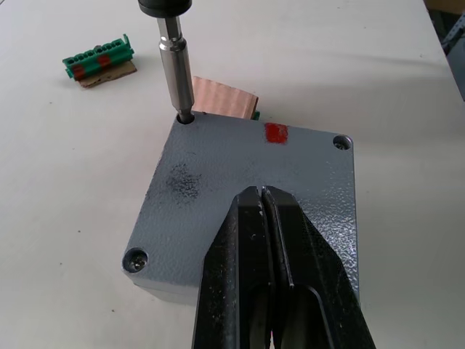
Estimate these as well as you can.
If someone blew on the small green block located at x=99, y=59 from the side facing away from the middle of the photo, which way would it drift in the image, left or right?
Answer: right
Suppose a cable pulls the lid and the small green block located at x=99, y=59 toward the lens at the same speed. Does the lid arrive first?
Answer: yes
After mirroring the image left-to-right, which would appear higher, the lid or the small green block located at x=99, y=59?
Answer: the small green block
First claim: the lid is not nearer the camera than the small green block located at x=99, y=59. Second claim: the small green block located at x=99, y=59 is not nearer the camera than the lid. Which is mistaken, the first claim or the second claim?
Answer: the first claim
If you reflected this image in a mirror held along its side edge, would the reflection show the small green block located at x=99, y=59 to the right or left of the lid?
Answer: right
